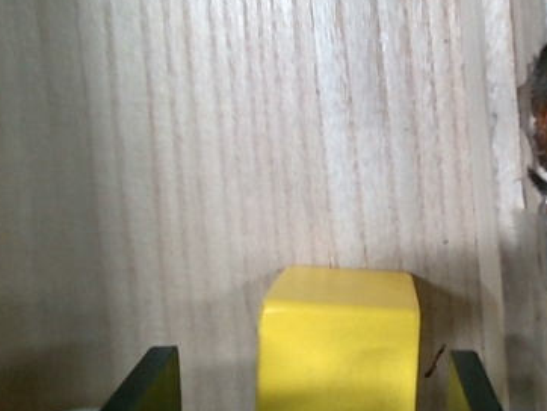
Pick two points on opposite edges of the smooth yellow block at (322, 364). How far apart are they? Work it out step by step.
True size ≈ 4.8 cm
Edges: (258, 361), (417, 370)
Apparent size = √((417 - 258)² + (370 - 361)²) = 159 px
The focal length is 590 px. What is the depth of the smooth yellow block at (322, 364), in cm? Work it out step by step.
Depth = focal length × true size / apparent size = 590 × 4.8 / 159 = 17.8 cm
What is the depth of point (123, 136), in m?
0.23
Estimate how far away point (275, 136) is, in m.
0.22
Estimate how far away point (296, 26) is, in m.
0.22
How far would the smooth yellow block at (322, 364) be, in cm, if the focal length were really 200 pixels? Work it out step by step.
Depth = focal length × true size / apparent size = 200 × 4.8 / 159 = 6.0 cm
